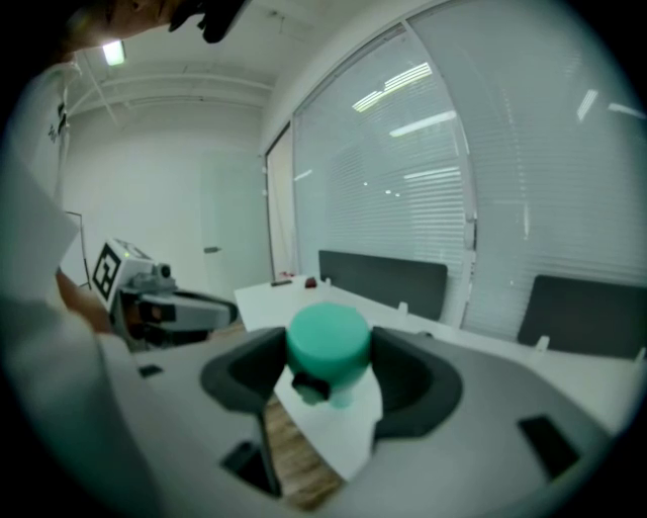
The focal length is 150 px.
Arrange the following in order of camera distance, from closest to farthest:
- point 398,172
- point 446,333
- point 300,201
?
point 446,333
point 398,172
point 300,201

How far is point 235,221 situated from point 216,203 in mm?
341

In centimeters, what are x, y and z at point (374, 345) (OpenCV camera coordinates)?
(3.1, 5.7, 8.5)

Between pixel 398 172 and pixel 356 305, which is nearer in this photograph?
pixel 398 172

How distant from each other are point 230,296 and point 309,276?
4.564 ft

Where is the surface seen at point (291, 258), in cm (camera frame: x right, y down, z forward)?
(-58.5, 5.7, 255.5)

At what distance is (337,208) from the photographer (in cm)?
94.1

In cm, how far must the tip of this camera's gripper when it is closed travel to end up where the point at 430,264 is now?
57.1

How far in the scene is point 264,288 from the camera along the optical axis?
104.3cm

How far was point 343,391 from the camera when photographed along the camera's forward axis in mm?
79

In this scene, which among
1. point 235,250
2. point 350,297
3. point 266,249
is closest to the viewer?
point 350,297

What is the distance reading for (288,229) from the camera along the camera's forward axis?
2.460m

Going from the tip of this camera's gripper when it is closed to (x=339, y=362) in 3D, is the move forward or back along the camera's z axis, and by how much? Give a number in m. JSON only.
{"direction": "back", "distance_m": 0.034}

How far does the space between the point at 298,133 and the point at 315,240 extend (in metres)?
1.051

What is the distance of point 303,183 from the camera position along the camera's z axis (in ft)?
3.986

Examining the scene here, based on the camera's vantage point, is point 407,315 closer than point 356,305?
Yes

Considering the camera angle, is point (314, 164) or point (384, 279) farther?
point (314, 164)

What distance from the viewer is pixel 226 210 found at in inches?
70.83

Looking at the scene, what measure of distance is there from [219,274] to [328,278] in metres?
1.647

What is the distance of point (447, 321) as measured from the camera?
48.5cm

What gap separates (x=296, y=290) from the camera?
993 millimetres

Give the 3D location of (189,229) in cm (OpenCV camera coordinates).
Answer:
(-175.8, -33.5, 156.1)

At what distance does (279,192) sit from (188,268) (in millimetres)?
1665

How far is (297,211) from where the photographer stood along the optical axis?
134.3 cm

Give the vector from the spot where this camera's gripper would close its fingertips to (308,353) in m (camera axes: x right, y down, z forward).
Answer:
(-0.002, 0.000, -0.033)

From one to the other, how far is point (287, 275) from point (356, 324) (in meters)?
2.466

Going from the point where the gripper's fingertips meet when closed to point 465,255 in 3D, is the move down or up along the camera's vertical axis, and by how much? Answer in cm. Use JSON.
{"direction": "up", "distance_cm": 5.2}
